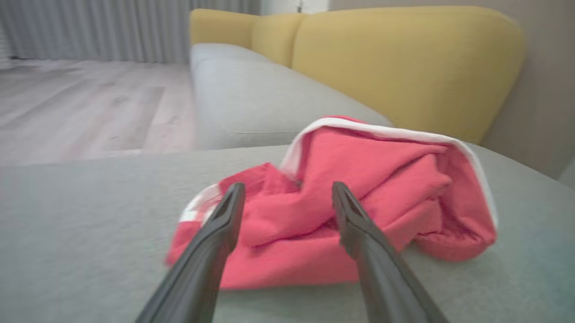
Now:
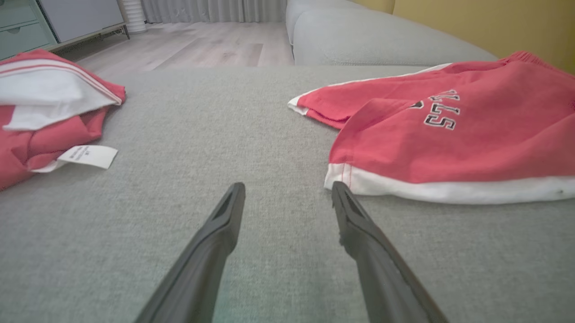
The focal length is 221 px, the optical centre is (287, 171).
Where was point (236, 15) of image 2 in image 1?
[135, 54]
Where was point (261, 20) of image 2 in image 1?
[165, 60]
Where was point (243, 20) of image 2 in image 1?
[144, 60]
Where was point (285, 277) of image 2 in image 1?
out of view
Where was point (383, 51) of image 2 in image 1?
[280, 118]
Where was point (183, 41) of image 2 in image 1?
[62, 83]
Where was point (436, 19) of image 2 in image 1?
[328, 75]
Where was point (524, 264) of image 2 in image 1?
out of view
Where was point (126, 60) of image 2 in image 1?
out of view
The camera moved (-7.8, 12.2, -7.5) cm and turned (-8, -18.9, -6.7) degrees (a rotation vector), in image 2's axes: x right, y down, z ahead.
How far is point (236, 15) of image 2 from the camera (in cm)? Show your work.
Match in image 1: (135, 54)
Lens distortion: small
Corrected for the turn = (135, 54) rotated by (8, 18.9, 6.7) degrees = (232, 20)
Disparity in y = 20 − 15 = 5 px, too small to triangulate
Estimated depth ≈ 307.4 cm
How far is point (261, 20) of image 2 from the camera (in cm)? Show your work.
Match in image 1: (165, 60)
Lens distortion: small
Corrected for the turn = (165, 60) rotated by (8, 18.9, 6.7) degrees = (256, 24)
Disparity in x = 256 − 261 = -5 px, too small to triangulate
Estimated depth ≈ 312.1 cm
